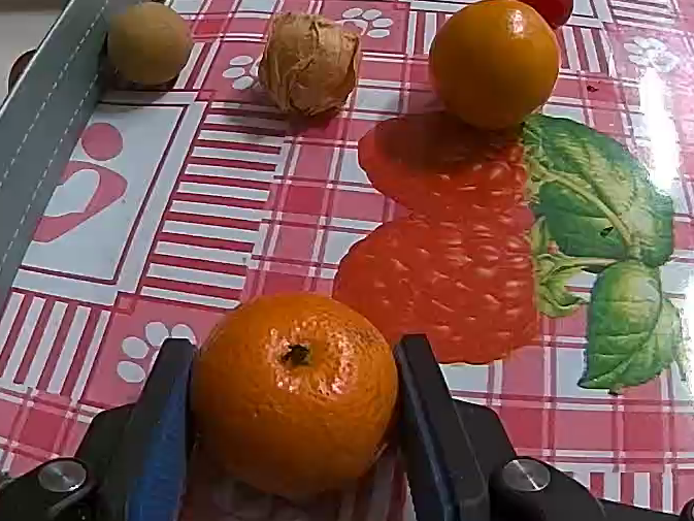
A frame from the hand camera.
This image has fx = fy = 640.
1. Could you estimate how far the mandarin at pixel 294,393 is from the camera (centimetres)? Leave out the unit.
9.8
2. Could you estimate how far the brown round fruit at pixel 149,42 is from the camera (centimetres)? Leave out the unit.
18.0
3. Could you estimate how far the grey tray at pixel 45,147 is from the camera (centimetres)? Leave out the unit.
16.3
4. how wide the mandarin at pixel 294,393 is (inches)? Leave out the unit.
1.4
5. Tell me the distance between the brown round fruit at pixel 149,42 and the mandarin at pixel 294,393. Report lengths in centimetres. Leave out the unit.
12.0
